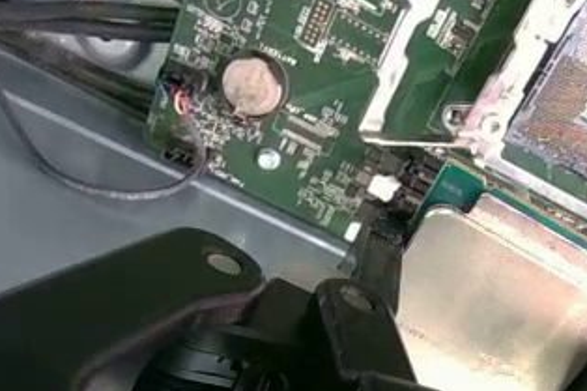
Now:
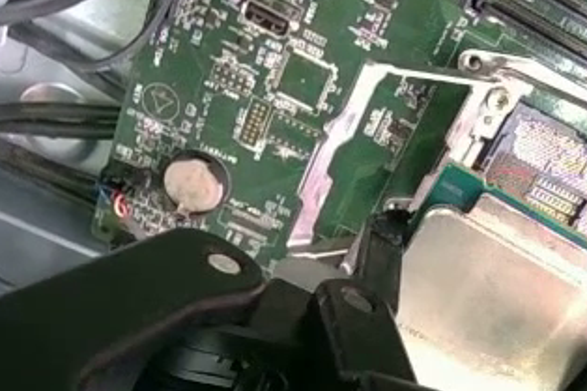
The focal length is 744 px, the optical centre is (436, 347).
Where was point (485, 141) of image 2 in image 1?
[549, 43]
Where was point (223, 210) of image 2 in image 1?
[279, 115]
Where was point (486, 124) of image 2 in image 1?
[552, 24]
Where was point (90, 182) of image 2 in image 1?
[142, 89]
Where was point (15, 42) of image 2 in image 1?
out of view
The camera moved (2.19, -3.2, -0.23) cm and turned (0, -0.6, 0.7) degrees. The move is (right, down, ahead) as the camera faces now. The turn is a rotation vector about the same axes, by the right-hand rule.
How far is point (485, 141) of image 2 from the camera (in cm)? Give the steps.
Same point in image 1: (549, 43)
Lens distortion: small
Corrected for the turn = (549, 43) rotated by (0, 0.6, -0.7) degrees = (553, 41)
Shift in y = 41 - 141 = -100 px
Pixels from centre = 41 - 347 = -306 px
Depth = (focal length * move down - pixels from centre * move ahead) / shift = (744 * (-3.2) - (-306) * (-0.23)) / (-100) = (-2380.8 - 70.38) / (-100) = -2451.18 / (-100) = 24.5 cm
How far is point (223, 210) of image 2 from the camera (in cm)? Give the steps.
Same point in image 1: (279, 115)
Lens distortion: small
Corrected for the turn = (279, 115) rotated by (0, 0.6, -0.7) degrees = (284, 117)
Shift in y = 117 - 210 = -93 px
Pixels from centre = 117 - 347 = -230 px
Depth = (focal length * move down - pixels from centre * move ahead) / shift = (744 * (-3.2) - (-230) * (-0.23)) / (-93) = (-2380.8 - 52.9) / (-93) = -2433.7 / (-93) = 26.2 cm
